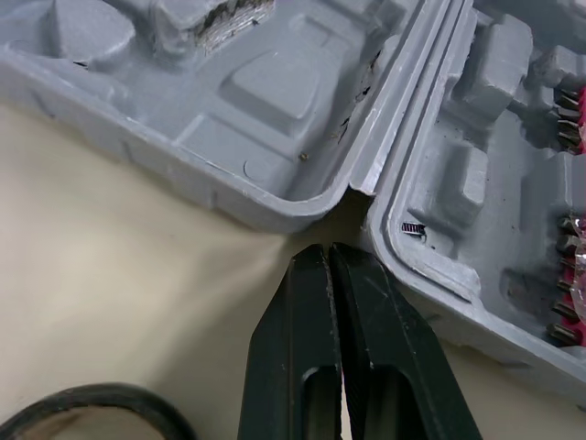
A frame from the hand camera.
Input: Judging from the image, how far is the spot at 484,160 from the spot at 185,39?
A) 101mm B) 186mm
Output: A
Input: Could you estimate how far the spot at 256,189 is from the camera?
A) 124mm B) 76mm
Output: B
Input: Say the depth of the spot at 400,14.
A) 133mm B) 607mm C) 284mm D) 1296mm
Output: A
